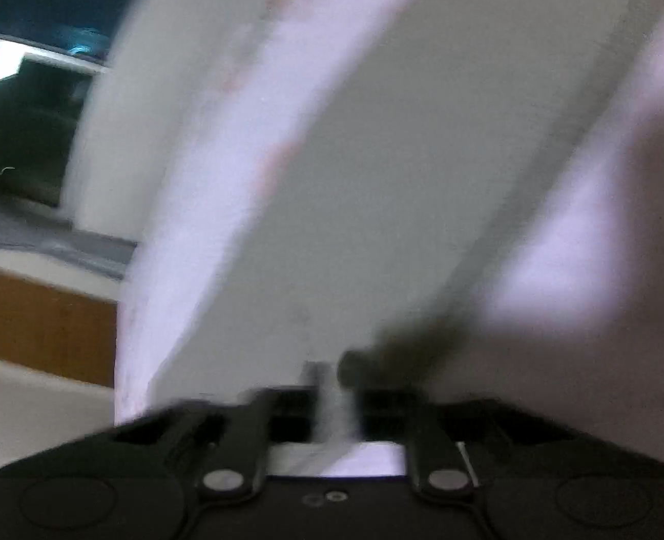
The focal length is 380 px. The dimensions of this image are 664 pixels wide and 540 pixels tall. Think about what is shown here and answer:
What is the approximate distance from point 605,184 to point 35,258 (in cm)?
242.9

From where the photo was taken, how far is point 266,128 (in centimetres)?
34.2

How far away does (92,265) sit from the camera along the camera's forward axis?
1733 millimetres

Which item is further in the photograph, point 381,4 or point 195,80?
point 195,80

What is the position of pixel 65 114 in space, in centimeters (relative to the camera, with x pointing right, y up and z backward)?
(-135.2, 80.2, -147.3)

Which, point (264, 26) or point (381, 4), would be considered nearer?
point (381, 4)

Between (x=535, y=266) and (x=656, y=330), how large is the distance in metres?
0.045

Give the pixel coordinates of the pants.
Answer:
[398, 164]

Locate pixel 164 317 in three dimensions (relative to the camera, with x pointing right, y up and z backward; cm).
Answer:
(-27.1, -7.4, -57.1)

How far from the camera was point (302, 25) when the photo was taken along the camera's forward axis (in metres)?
0.361

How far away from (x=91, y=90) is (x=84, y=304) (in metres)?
1.273

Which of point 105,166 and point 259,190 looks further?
point 105,166

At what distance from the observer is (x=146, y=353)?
691 millimetres

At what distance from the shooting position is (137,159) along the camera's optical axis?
1.677 meters

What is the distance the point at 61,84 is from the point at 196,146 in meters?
1.441

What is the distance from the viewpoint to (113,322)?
2.123 meters

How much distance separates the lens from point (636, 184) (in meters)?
0.084

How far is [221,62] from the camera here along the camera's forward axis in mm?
884
